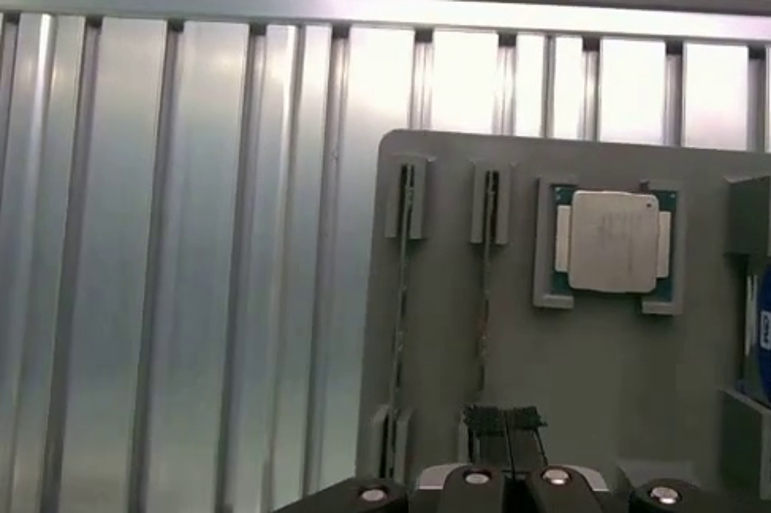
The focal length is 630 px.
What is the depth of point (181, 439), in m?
0.28
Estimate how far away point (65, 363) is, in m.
0.28
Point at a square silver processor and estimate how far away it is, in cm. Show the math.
Position in the image: (616, 225)
Opposite edges: (613, 192), (613, 292)
Apparent span = 292 - 192 = 100 px
True span ≈ 4.3 cm
Distance from the camera = focal length × true span / apparent span = 630 × 4.3 / 100 = 27.1 cm
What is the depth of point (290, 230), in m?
0.29
